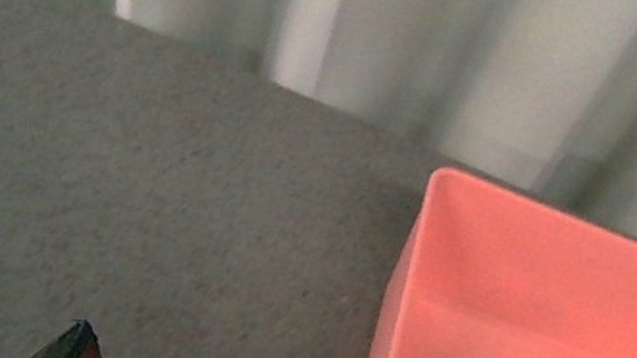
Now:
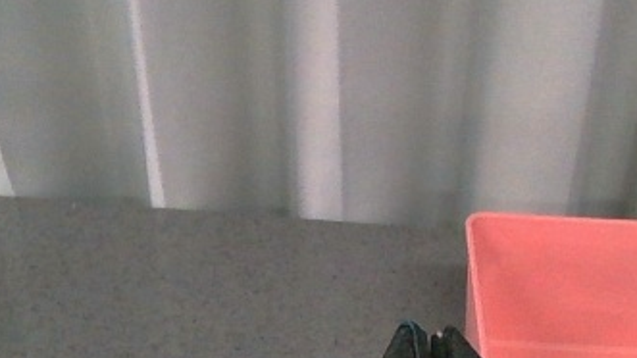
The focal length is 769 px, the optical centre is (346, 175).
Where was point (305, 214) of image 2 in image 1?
[275, 77]
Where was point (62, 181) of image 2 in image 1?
out of view
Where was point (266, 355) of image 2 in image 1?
[182, 231]
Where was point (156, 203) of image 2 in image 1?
[120, 12]
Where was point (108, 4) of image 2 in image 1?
out of view
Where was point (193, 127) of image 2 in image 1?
out of view
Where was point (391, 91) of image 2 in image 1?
out of view
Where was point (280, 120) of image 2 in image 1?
out of view
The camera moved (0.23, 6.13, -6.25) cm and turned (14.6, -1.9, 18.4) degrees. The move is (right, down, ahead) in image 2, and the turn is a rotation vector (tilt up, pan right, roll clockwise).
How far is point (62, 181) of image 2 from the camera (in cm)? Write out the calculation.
Match in image 1: out of view, so can't triangulate
Estimated depth ~ 72.8 cm
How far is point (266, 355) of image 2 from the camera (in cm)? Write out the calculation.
Match in image 1: (182, 231)
Lens distortion: small
Corrected for the turn = (182, 231) rotated by (-14.6, 1.9, -18.4) degrees = (259, 481)
Disparity in y = 481 - 355 = 126 px
Pixels from centre = 481 - 175 = 306 px
Depth = (focal length * move down - pixels from centre * move ahead) / disparity = (769 * 6.13 - 306 * (-6.25)) / 126 = (4713.97 - (-1912.5)) / 126 = 6626.47 / 126 = 52.6 cm
